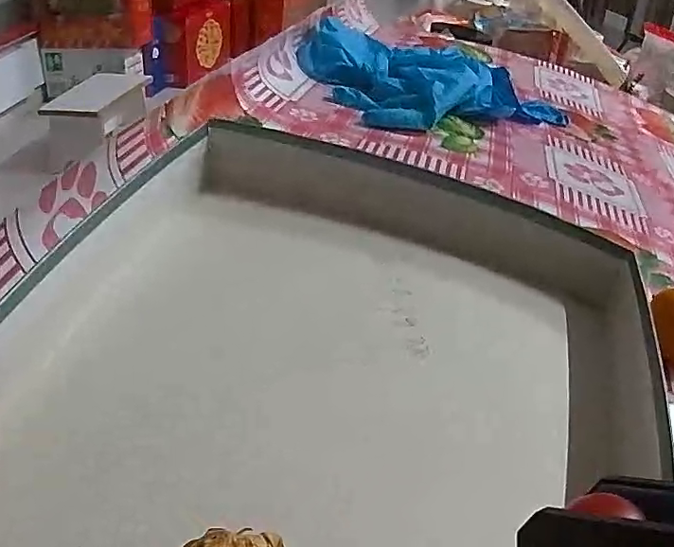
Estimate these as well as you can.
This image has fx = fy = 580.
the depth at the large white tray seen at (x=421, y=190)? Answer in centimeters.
26.5
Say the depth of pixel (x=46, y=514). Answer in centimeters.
13.9
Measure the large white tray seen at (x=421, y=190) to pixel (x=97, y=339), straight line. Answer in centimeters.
15.5
